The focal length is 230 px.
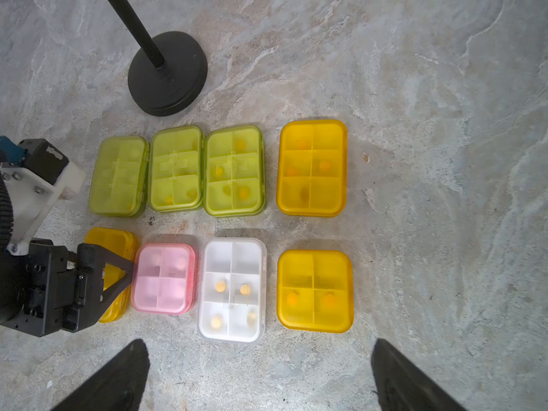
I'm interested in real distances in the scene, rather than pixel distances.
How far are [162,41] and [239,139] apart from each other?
0.646 ft

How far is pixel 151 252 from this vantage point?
0.845 ft

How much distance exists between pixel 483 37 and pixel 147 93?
0.41 metres

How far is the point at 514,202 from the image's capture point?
0.789 ft

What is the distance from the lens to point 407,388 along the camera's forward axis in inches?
2.88

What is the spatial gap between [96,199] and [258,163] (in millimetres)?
211

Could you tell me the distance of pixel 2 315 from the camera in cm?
15.6

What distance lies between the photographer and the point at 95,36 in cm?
37.7

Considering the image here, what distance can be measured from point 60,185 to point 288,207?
218 millimetres

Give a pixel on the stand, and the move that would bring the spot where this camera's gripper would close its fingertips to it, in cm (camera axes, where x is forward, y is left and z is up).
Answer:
(168, 72), offset (21.9, 13.8, 22.3)

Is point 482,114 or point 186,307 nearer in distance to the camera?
point 186,307

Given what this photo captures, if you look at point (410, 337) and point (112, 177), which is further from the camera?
point (112, 177)

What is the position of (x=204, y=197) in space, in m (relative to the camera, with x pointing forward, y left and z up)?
(0.261, 0.081, 0.008)

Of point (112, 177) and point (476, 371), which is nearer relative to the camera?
point (476, 371)

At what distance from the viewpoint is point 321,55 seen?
1.016ft

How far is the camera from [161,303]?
0.782 feet

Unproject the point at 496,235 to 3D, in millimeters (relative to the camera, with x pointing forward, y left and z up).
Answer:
(235, -209, -27)

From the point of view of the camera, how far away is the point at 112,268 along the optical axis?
0.24 m
